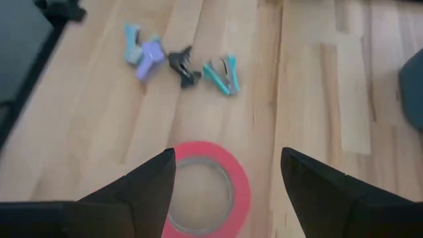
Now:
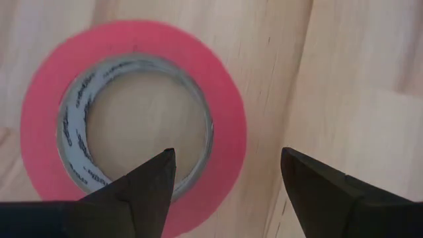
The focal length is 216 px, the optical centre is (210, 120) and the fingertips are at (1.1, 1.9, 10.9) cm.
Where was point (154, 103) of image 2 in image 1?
[199, 180]
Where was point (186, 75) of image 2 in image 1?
[218, 164]
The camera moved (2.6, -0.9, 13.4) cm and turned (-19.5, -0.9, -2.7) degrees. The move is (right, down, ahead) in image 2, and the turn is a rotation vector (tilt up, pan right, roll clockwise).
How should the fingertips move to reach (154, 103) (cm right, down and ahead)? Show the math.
Match in image 1: (199, 180)
Lens distortion: small
Without the rotation = (199, 180) rotated by (19.5, 0.9, 2.7) degrees = (202, 105)
Shift in x = 202 - 154 = 48 px
Pixels from centre = 202 - 210 = -8 px
Depth = (focal length * move right - pixels from centre * move ahead) / shift = (216 * 2.6 - (-8) * 13.4) / 48 = (561.6 - (-107.2)) / 48 = 668.8 / 48 = 13.9 cm
Right of the camera = (x - centre x) * depth / focal length = (154 - 210) * 13.9 / 216 = -3.6 cm
Down from the camera = (y - centre y) * depth / focal length = (103 - 120) * 13.9 / 216 = -1.1 cm
Offset = (right, down, depth) - fingertips = (-3.6, -1.1, 13.9) - (1.1, 1.9, 10.9) = (-4.7, -3.0, 3.0) cm
Would closing now pinch that exact spot? no
